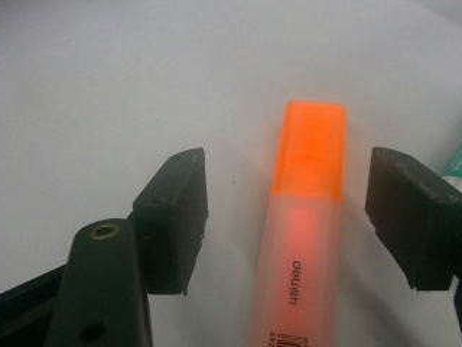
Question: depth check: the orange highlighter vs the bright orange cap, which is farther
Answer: the bright orange cap

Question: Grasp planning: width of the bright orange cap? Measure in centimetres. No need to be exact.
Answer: approx. 2 centimetres

